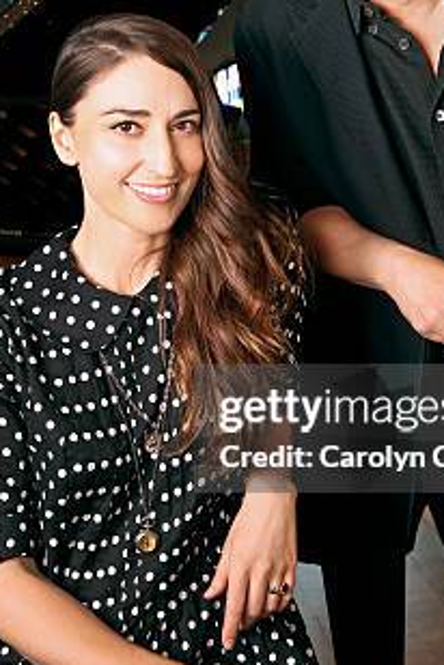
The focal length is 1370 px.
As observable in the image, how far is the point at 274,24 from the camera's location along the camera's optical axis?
1931mm

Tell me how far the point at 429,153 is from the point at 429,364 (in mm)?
291

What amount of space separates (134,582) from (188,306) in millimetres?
341

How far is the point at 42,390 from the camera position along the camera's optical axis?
1.70 m

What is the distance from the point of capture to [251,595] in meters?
1.73

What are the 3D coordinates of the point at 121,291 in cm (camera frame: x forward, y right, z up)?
(177, -13, 5)

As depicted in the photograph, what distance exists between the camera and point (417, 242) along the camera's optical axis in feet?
6.06

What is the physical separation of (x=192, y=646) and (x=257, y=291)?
0.45 metres

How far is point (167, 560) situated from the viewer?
5.67ft

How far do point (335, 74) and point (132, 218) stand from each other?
36 cm

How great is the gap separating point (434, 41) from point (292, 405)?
0.53 m

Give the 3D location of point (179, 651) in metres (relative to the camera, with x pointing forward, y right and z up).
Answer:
(1.73, -0.05, -0.39)

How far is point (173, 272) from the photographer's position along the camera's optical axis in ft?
5.75

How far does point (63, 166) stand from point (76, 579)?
3.77 feet

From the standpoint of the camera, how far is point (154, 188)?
5.57ft

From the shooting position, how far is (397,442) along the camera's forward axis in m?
1.99

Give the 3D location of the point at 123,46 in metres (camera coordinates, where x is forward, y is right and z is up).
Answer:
(1.70, -0.12, 0.36)

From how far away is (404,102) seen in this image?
1.82m
